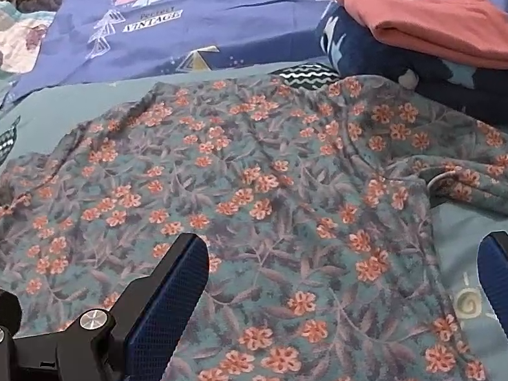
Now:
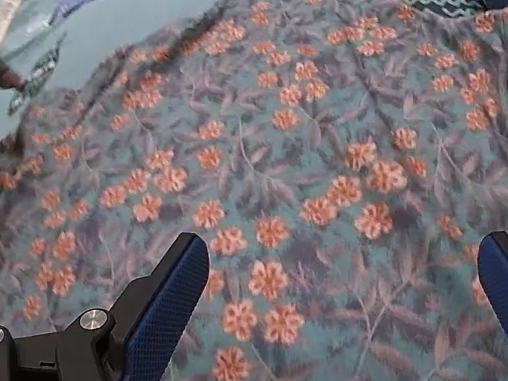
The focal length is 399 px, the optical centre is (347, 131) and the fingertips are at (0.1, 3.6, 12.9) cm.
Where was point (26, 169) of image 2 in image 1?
[19, 202]
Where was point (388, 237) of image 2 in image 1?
[270, 217]
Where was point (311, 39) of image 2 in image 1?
[218, 112]
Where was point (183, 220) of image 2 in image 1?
[141, 221]
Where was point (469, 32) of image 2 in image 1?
[325, 97]
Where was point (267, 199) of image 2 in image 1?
[195, 205]
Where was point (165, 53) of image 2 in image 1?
[116, 125]
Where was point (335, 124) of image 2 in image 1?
[235, 160]
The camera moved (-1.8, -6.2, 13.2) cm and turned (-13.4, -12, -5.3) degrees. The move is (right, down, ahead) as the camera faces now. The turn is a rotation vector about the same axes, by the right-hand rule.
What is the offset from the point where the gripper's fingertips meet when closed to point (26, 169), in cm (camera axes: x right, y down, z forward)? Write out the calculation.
Match in image 1: (19, 202)
Lens distortion: too large to triangulate
Depth by eye ≈ 22.8 cm
Right of the camera ≈ -24.3 cm
Down from the camera ≈ 2.9 cm
From the fingertips = (right, down, depth) - fingertips = (-24.3, 2.9, 22.8) - (0.1, 3.6, 12.9) = (-24.4, -0.7, 9.9) cm
Between the fingers? no
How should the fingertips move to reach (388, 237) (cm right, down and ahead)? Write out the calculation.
Match in image 1: (270, 217)
Lens distortion: small
Corrected for the turn = (270, 217) rotated by (13.4, 12, 5.3) degrees = (352, 118)
Shift in y = 118 - 237 = -119 px
Pixels from centre = 118 - 131 = -13 px
Depth = (focal length * move down - pixels from centre * move ahead) / shift = (399 * (-6.2) - (-13) * 13.2) / (-119) = (-2473.8 - (-171.6)) / (-119) = -2302.2 / (-119) = 19.3 cm
Right of the camera ≈ 2.1 cm
Down from the camera ≈ 5.3 cm
From the fingertips = (right, down, depth) - fingertips = (2.1, 5.3, 19.3) - (0.1, 3.6, 12.9) = (2.0, 1.7, 6.4) cm
Between the fingers? no
